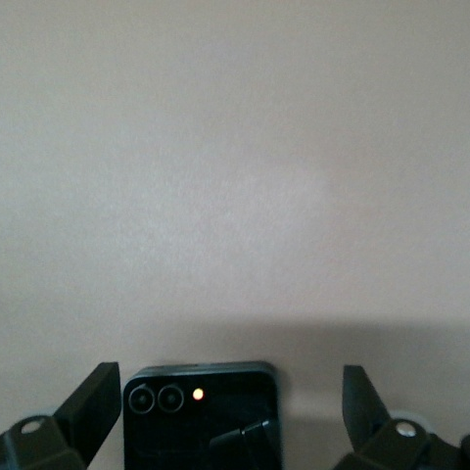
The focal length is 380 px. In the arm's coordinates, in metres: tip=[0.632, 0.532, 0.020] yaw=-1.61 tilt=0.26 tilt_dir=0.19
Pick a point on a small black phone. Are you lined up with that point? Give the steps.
Small black phone: pixel (201, 417)
Going straight down, the gripper lands at: (237, 370)
Gap right in the image ~ -0.016 m
Gap up in the image ~ -0.021 m
Image right, in the arm's axes = (cos(yaw), sin(yaw)) = (cos(-1.61), sin(-1.61)) = (-0.039, -0.999)
Image up, in the arm's axes = (-sin(yaw), cos(yaw)) = (0.999, -0.039)
Move = gap right * image right + gap up * image up = -0.016 * (-0.039, -0.999) + (-0.021) * (0.999, -0.039) = (-0.020, 0.017) m
Target = tip + move = (0.632, 0.532) + (-0.020, 0.017) = (0.612, 0.549) m
Distance to move = sqrt((-0.020)**2 + 0.017**2) = 0.026 m
Lined up (within 0.02 m)? 0.026 >= 0.02, so no
